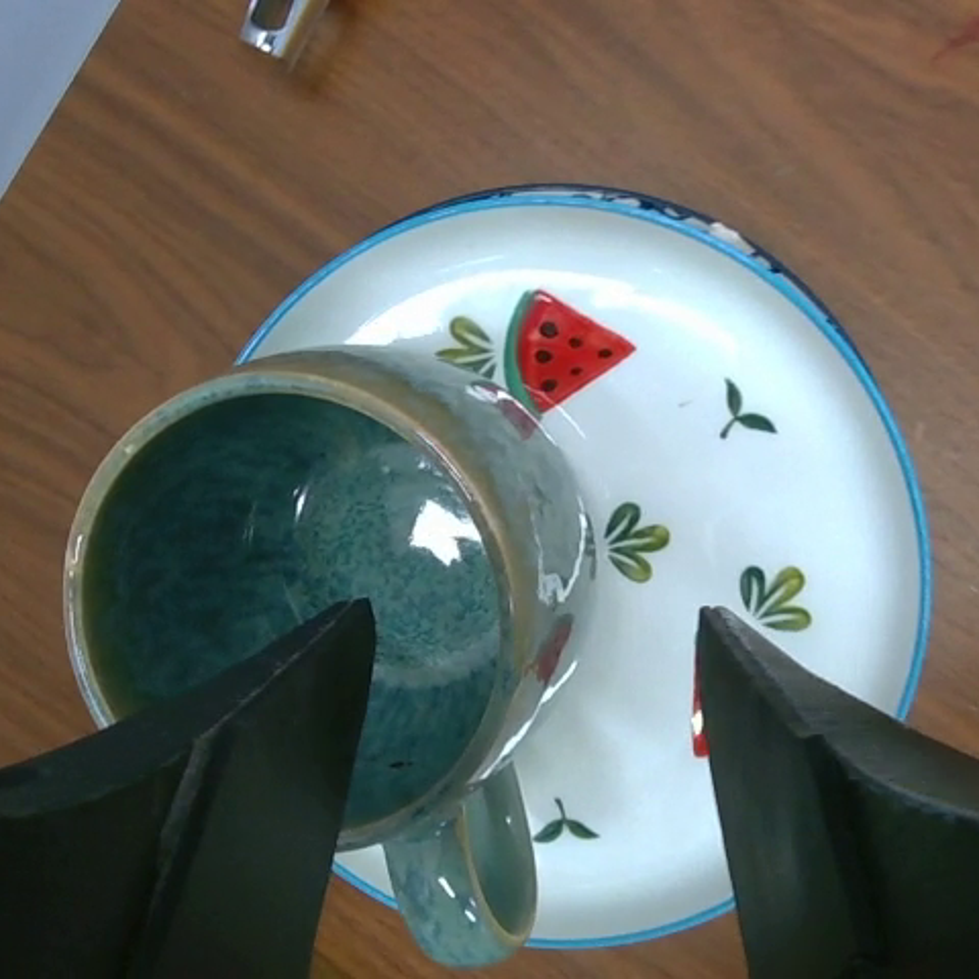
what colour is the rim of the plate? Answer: bright blue
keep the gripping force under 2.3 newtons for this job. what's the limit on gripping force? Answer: the gripping force should stay under 2.3 newtons.
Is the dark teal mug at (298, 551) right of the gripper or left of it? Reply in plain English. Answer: To bring the tool in line with the dark teal mug at (298, 551), nudge it left.
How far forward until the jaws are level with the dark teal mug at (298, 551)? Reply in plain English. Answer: Counting only the direction the gripper points, the dark teal mug at (298, 551) is ahead of the jaw tips by 4.6 cm.
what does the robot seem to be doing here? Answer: it seems to be picking up or placing a mug at a plate.
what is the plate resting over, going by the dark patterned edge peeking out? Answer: the plate seems to be on top of another dish with a dark blue patterned edge.
